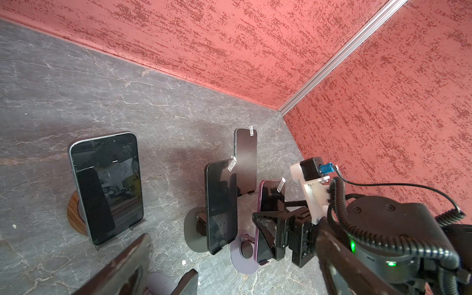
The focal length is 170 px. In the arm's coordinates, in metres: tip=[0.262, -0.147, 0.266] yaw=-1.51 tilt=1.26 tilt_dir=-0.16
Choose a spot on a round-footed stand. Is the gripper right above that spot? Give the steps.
Round-footed stand: pixel (244, 263)
Spot straight below the gripper: (138, 282)
Error right in the image ≈ 0.207 m
Error up in the image ≈ 0.038 m
Image right, in the arm's axes = (cos(yaw), sin(yaw)) = (cos(-1.51), sin(-1.51)) = (0.061, -0.998)
Image up, in the arm's axes = (-sin(yaw), cos(yaw)) = (0.998, 0.061)
Move = error right × image right + error up × image up = 0.207 × (0.061, -0.998) + 0.038 × (0.998, 0.061) = (0.051, -0.204) m
Goal = tip + move = (0.262, -0.147) + (0.051, -0.204) = (0.313, -0.351) m
Distance to move = √(0.051² + (-0.204)²) = 0.210 m
Lined up (within 0.02 m)? 0.210 ≥ 0.02, so no
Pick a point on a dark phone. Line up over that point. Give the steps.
Dark phone: pixel (104, 157)
Spot straight below the gripper: (138, 282)
Error right in the image ≈ -0.099 m
Error up in the image ≈ 0.103 m
Image right, in the arm's axes = (cos(yaw), sin(yaw)) = (cos(-1.51), sin(-1.51)) = (0.061, -0.998)
Image up, in the arm's axes = (-sin(yaw), cos(yaw)) = (0.998, 0.061)
Move = error right × image right + error up × image up = -0.099 × (0.061, -0.998) + 0.103 × (0.998, 0.061) = (0.097, 0.105) m
Goal = tip + move = (0.262, -0.147) + (0.097, 0.105) = (0.359, -0.042) m
Distance to move = √(0.097² + 0.105²) = 0.143 m
Lined up already (within 0.02 m)? 0.143 ≥ 0.02, so no
